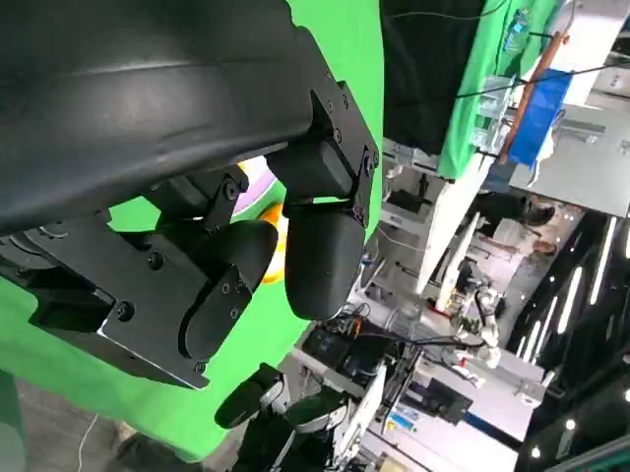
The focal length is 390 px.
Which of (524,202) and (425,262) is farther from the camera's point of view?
(524,202)

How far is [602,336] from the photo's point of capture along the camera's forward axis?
3.860m

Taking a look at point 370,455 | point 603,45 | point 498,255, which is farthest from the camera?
point 498,255

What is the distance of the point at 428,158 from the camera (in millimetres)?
1105

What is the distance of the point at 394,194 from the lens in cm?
306.4

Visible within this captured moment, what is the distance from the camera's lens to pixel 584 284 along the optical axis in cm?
454.6

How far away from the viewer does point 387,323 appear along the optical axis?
8.958ft

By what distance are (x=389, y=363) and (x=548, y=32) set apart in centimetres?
251.6

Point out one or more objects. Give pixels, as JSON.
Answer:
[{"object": "bread", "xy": [280, 250]}]

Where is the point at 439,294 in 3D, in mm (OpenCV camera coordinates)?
(847, 407, 2757)

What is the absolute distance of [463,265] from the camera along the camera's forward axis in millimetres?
2926

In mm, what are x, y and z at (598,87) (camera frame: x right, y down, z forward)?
(3679, -1999, 5056)

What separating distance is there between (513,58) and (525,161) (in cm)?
27.8

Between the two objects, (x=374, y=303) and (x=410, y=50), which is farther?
(x=374, y=303)

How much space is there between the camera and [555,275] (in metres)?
4.824

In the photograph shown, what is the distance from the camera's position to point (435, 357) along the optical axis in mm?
2819

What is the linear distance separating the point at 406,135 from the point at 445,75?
0.690 ft

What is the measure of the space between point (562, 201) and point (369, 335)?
6.156ft
